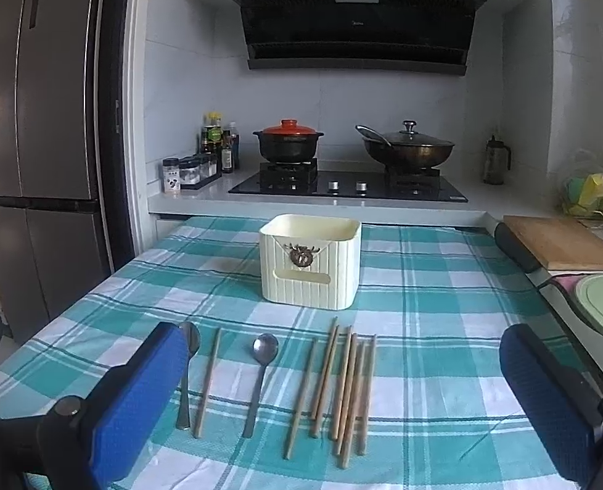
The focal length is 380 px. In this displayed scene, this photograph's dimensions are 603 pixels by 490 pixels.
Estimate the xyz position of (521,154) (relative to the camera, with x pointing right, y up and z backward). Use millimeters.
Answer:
(789, 317, -1175)

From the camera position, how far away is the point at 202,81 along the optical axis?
1434mm

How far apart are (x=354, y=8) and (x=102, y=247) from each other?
3.982 feet

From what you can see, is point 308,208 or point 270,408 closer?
point 270,408

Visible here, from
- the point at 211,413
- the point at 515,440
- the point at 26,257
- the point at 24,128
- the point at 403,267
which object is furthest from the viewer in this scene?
the point at 26,257

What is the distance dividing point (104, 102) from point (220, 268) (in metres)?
0.66

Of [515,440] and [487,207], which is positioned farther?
[487,207]

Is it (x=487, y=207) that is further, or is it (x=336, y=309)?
(x=487, y=207)

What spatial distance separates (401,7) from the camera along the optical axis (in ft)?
3.71

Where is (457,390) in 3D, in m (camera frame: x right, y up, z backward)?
(0.191, -0.187, -0.425)

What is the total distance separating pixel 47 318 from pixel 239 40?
1470 mm

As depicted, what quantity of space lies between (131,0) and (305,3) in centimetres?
62.9

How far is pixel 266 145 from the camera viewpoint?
1288 millimetres

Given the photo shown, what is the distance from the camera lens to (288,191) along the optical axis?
3.931 ft

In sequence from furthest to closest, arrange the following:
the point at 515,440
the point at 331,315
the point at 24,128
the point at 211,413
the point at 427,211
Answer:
the point at 24,128 → the point at 427,211 → the point at 331,315 → the point at 211,413 → the point at 515,440

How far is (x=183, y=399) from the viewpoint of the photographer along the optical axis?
425 mm

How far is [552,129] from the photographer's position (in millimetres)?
933

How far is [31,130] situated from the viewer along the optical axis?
108.0cm

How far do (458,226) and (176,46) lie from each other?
1.12 m

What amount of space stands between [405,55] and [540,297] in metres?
1.06

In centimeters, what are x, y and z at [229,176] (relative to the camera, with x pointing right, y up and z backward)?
(-28.2, 26.2, -144.1)

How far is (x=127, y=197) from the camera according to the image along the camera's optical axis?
1.07 meters

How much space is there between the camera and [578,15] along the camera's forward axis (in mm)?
782
